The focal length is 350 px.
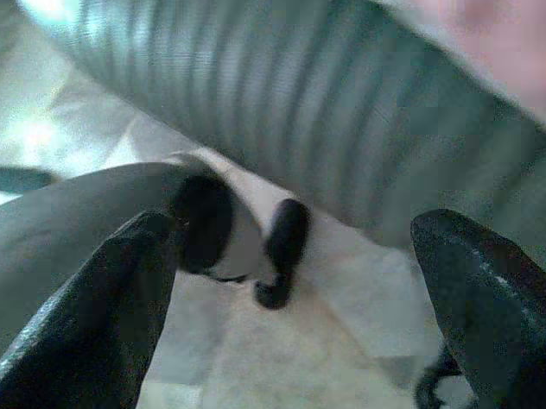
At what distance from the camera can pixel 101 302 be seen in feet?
0.20

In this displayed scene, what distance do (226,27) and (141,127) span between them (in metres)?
0.65

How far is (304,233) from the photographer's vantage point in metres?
0.60

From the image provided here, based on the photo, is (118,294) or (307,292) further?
(307,292)

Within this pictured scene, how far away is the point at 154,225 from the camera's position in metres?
0.09

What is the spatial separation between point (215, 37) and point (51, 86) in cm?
96.7

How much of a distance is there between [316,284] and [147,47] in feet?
1.57

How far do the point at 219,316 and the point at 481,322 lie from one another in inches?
24.20

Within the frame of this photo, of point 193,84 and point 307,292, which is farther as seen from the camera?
point 307,292

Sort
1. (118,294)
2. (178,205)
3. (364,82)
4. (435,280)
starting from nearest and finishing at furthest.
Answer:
(118,294) → (435,280) → (364,82) → (178,205)

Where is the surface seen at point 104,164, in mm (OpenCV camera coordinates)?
(-391, -93, 797)

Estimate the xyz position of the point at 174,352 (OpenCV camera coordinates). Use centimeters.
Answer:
(-18.9, 28.6, 67.0)

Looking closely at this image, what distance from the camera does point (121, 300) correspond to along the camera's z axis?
63mm

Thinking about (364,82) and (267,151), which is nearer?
(364,82)

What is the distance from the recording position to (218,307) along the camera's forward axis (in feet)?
2.11

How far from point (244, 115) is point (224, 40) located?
0.04 meters

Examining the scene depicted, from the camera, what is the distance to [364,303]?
563 millimetres

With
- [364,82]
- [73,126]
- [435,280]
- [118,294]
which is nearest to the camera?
[118,294]

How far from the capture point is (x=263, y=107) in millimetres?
172

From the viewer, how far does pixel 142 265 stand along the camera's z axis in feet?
0.23

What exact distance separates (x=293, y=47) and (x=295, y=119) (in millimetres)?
32

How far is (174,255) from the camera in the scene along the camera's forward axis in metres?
0.09

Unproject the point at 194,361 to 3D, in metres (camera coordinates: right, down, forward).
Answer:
(-0.147, 0.294, 0.651)
